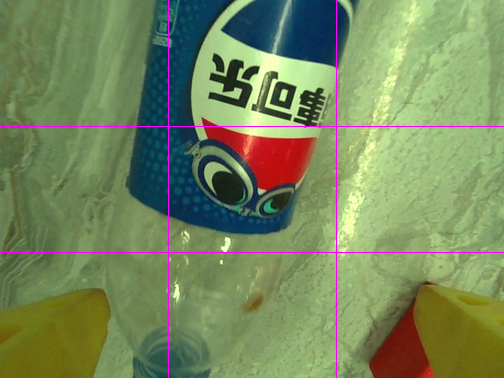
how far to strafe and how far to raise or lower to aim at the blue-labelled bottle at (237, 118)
left 0.6 cm, up 5.5 cm
